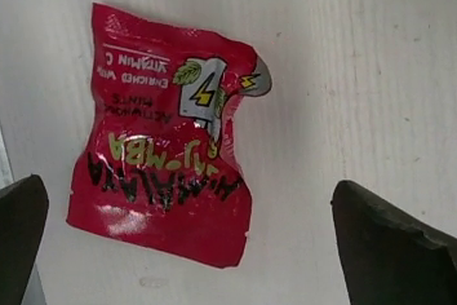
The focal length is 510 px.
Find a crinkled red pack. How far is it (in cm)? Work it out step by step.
Pixel: (159, 184)
Endpoints: (150, 247), (184, 28)
Size in pixels = √((184 - 150)² + (247 - 28)²) = 222 px
Physical size ≈ 9.9 cm
Depth = focal length · physical size / size in pixels = 510 · 9.9 / 222 = 22.7 cm
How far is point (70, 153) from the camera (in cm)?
23.7
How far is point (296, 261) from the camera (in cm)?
24.1
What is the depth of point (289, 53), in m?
0.219
